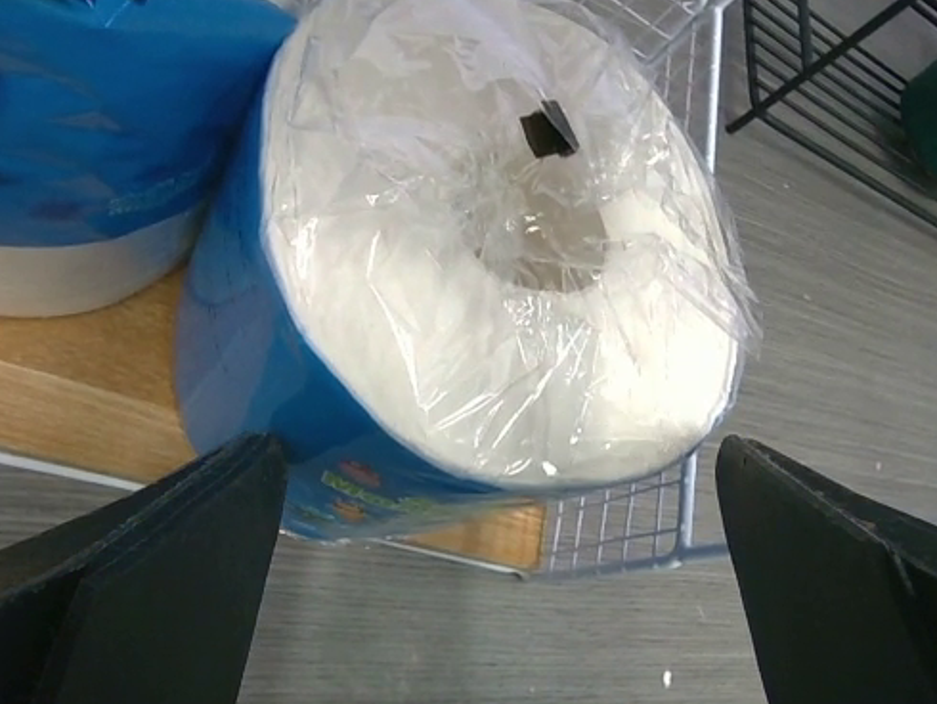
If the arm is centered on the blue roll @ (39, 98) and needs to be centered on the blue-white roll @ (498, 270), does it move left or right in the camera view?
right
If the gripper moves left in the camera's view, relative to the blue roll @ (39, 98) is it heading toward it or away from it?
toward it
